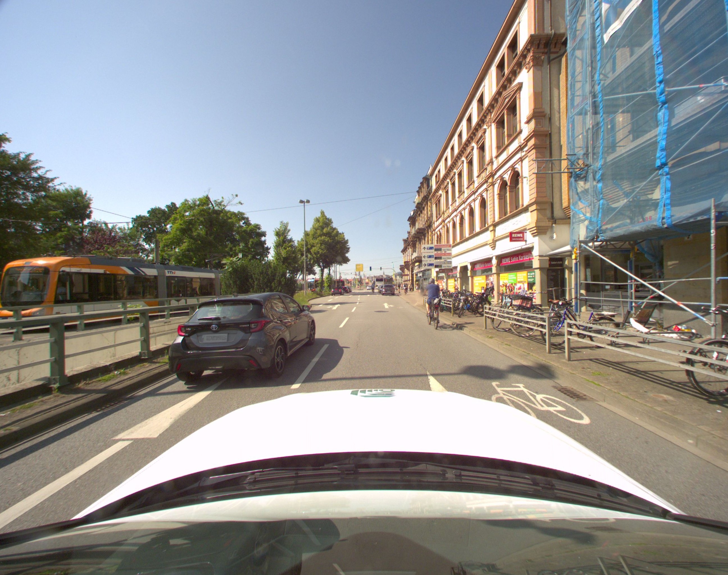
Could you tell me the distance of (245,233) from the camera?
49.7 metres

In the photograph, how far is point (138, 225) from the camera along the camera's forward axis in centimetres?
5761

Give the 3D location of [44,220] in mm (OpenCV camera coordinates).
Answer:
(-21992, -4389, 18446)

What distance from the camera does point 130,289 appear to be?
15600 millimetres

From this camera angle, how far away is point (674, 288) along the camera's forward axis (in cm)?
728

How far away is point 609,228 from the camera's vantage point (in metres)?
7.13

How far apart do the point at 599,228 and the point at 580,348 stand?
3699 mm

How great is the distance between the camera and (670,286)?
7400mm

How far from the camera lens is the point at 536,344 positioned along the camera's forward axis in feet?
20.2

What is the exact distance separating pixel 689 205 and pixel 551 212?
27.8 feet

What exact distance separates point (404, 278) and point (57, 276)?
63.2 meters

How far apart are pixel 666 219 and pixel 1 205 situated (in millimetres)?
30027

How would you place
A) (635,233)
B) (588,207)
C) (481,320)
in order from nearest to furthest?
1. (635,233)
2. (588,207)
3. (481,320)

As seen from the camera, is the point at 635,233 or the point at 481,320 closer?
the point at 635,233

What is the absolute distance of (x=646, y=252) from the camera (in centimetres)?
781

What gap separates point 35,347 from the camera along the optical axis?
7.23 meters

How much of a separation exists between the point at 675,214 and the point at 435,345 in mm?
5571

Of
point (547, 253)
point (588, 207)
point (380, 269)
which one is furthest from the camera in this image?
point (380, 269)

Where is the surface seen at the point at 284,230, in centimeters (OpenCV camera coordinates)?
(-721, -461, 2320)

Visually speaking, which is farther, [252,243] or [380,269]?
[380,269]

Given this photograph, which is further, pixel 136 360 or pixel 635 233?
pixel 635 233

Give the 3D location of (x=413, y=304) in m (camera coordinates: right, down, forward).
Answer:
(3.48, 1.43, 21.30)

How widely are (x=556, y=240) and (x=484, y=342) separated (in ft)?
30.3
